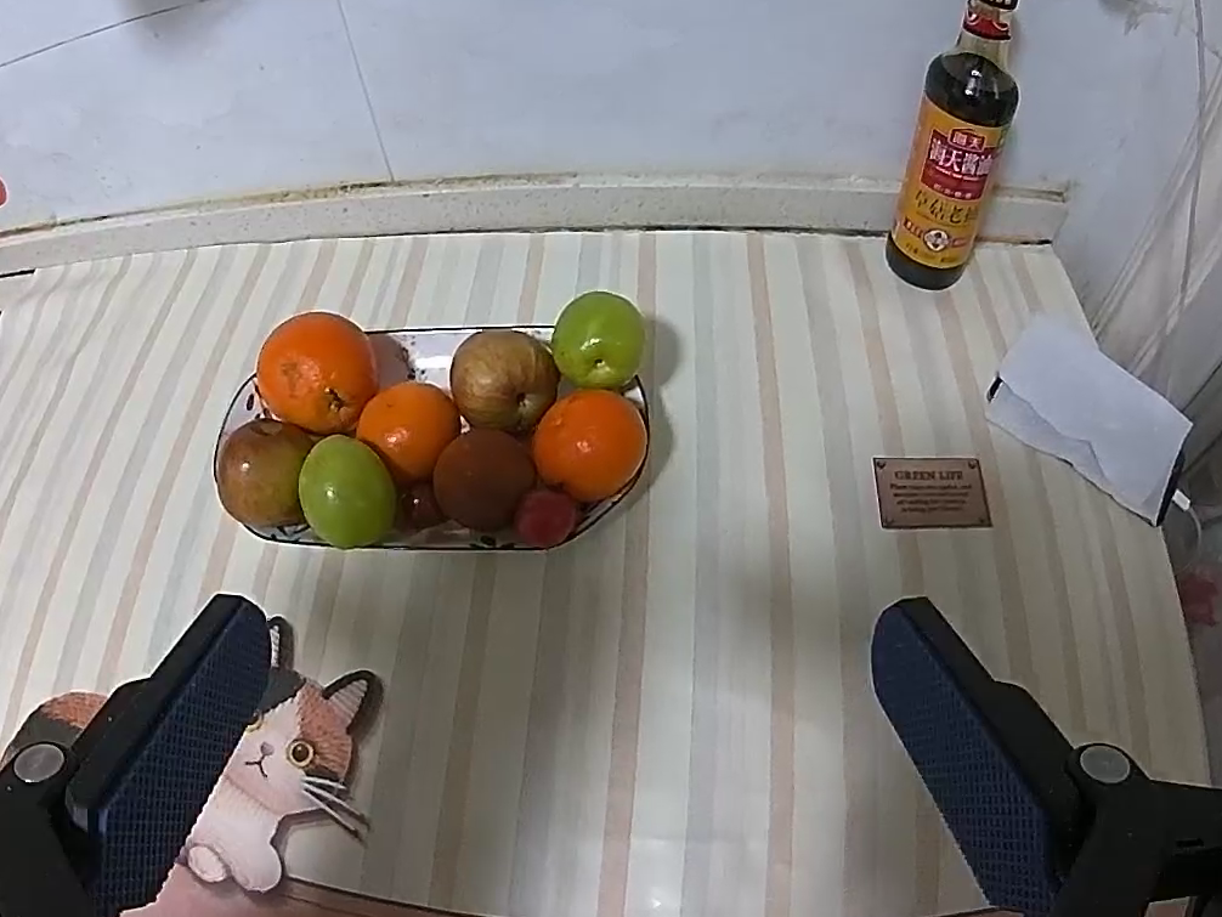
Pushing the soy sauce bottle located at (968, 105) rightward: does that bring it nearer the image centre?
No
If the arm must stay on the far side of the soy sauce bottle located at (968, 105) from the brown kiwi-like fruit located at (482, 477), which side of the soy sauce bottle located at (968, 105) should it be on, left or right?
Right
